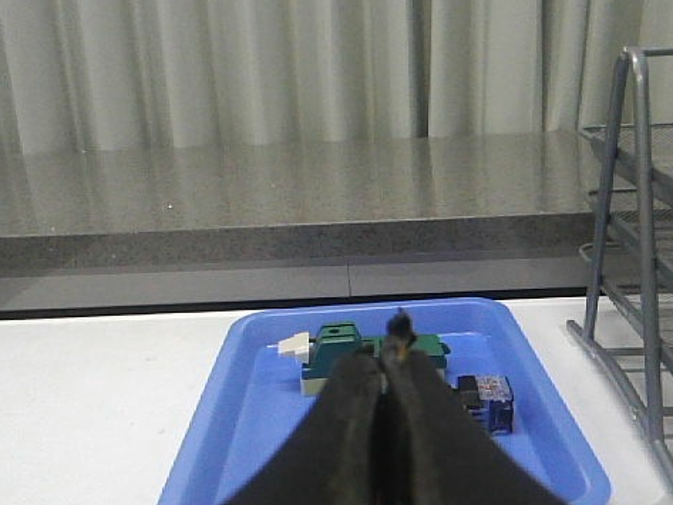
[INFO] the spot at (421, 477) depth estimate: 7.9 cm
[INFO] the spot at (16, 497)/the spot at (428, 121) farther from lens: the spot at (428, 121)
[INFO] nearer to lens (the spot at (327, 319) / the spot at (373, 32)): the spot at (327, 319)
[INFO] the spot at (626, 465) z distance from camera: 45.9 cm
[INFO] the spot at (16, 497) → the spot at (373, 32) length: 96.5 cm
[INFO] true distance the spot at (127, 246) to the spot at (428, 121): 67.3 cm
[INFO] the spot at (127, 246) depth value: 75.9 cm
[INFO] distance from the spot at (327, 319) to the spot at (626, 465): 30.0 cm
